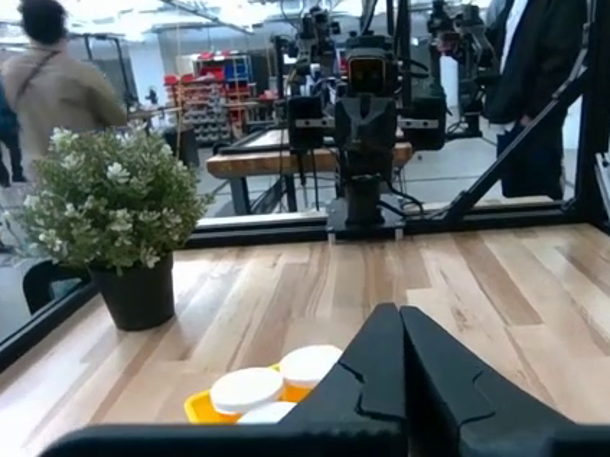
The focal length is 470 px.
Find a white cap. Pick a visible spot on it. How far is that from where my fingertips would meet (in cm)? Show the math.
Where the fingertips would meet: at (404, 332), depth ~ 11.0 cm
White cap: at (247, 389), depth ~ 28.2 cm
Ahead = object depth - fingertip depth = 28.2 - 11.0 = 17.2 cm
Right of the fingertips ~ -7.9 cm
Down from the fingertips ~ 6.5 cm
Straight-line distance = sqrt(ahead**2 + right**2 + down**2) = sqrt(17.2**2 + (-7.9)**2 + 6.5**2) = 20.0 cm
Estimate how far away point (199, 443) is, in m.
0.035
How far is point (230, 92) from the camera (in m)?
4.231
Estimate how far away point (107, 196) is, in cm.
43.4
